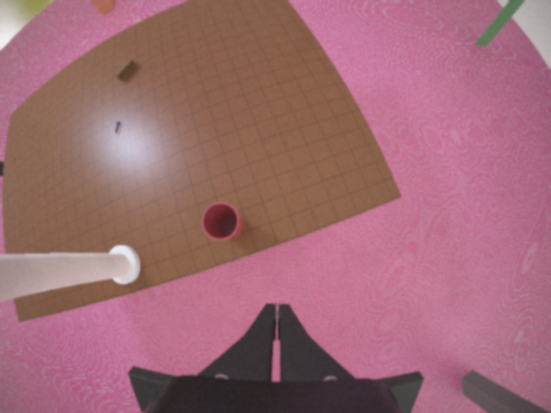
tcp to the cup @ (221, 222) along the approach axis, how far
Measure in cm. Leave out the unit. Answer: 35.9
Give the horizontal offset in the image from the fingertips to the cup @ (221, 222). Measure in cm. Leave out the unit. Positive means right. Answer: -11.9
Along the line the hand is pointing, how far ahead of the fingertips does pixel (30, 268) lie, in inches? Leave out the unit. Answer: 2.0
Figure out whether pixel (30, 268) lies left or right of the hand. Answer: left
